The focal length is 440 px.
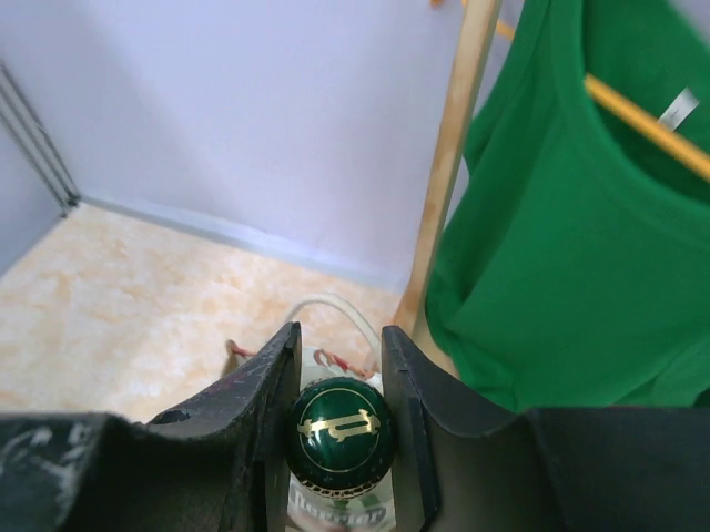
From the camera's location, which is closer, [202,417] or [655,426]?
[655,426]

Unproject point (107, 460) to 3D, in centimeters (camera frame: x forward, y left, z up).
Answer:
(3.2, 1.9, -1.4)

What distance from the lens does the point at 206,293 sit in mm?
655

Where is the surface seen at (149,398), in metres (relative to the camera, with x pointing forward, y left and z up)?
(0.552, 0.263, -0.165)

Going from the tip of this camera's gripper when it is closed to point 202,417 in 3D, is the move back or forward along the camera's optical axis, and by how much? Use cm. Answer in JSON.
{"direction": "back", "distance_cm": 7.9}

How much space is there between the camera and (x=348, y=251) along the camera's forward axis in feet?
2.26

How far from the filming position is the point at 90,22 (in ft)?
1.73

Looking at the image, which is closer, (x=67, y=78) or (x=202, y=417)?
(x=202, y=417)

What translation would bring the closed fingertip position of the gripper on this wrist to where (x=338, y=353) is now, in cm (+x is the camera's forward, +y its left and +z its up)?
(45.1, 1.8, -9.5)

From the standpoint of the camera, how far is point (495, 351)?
529 millimetres

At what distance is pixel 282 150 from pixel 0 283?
0.49 metres

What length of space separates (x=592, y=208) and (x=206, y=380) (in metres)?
0.49

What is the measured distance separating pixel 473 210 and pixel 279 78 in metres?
0.27

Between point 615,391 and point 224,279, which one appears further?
point 224,279

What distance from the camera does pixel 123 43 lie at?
0.54 metres

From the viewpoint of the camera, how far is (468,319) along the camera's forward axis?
512mm

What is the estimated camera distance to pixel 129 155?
27.13 inches

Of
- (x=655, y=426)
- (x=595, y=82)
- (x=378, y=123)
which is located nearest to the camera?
(x=655, y=426)

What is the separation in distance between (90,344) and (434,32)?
0.58m

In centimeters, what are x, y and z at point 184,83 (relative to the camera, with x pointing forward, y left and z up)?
(55.0, 21.7, 23.7)

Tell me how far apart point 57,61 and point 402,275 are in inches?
22.63

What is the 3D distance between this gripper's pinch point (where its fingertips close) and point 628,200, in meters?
0.21

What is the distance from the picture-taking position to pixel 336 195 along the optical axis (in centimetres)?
61.1

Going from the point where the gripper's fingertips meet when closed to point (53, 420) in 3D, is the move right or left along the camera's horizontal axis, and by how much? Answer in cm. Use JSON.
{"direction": "left", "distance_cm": 2.0}

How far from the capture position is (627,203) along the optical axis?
0.26m

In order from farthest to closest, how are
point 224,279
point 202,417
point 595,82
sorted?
point 224,279, point 595,82, point 202,417

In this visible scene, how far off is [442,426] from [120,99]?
69.2 cm
